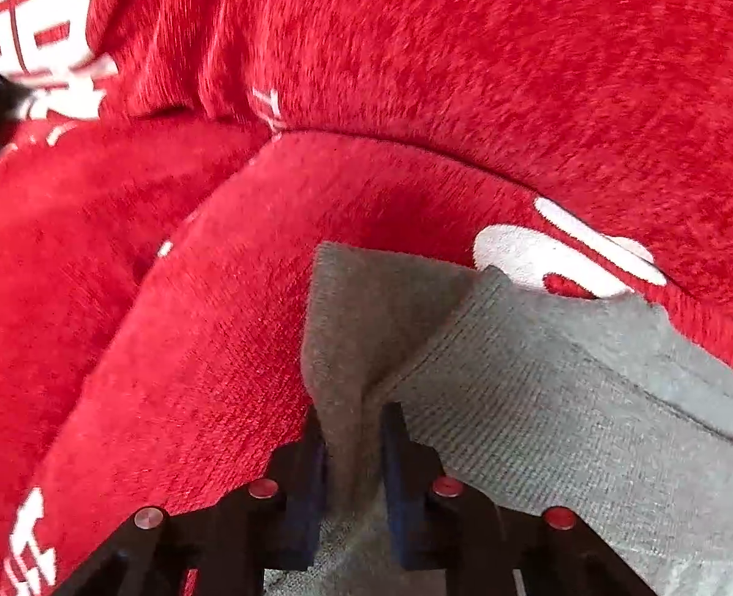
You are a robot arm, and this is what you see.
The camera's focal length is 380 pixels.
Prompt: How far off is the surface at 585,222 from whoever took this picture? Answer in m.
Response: 0.194 m

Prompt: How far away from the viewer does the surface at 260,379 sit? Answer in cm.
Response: 15.5 cm

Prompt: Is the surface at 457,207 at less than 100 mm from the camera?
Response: No

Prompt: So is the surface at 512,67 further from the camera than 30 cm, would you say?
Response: No

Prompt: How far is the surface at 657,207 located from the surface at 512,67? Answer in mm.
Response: 95 mm

